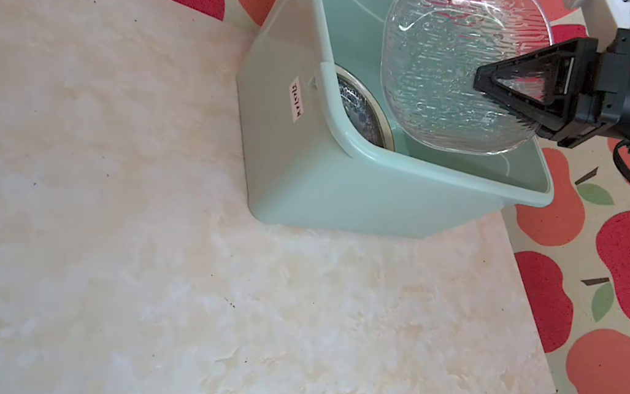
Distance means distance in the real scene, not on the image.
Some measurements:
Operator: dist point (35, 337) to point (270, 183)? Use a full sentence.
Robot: The Euclidean distance from point (35, 337) to point (270, 183) measures 0.230 m.
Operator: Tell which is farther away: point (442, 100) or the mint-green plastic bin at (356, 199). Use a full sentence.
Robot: Depth comparison of point (442, 100) and the mint-green plastic bin at (356, 199): the farther is the mint-green plastic bin at (356, 199).
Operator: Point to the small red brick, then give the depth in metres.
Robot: I can't tell, because I don't see any small red brick.
